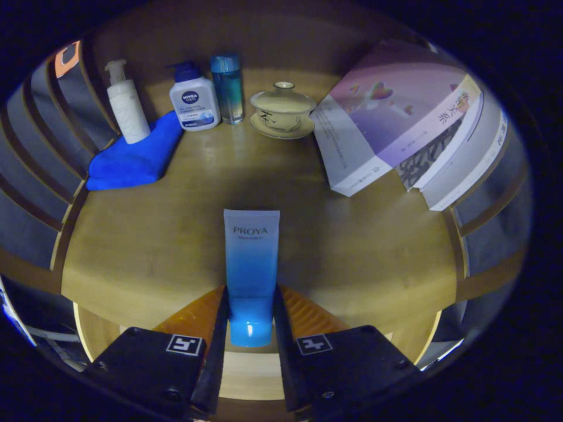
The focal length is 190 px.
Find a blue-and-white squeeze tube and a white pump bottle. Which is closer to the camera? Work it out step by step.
Blue-and-white squeeze tube: at (252, 226), depth ≈ 12.0 cm
White pump bottle: at (138, 126), depth ≈ 21.8 cm
Comparison: 12.0 < 21.8
Answer: blue-and-white squeeze tube
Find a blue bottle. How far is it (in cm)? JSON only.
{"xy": [226, 87], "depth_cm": 19.1}
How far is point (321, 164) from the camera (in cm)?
21.1
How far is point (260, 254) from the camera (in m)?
0.118
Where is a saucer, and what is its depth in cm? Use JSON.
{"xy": [307, 128], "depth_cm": 21.9}
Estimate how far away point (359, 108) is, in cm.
14.3
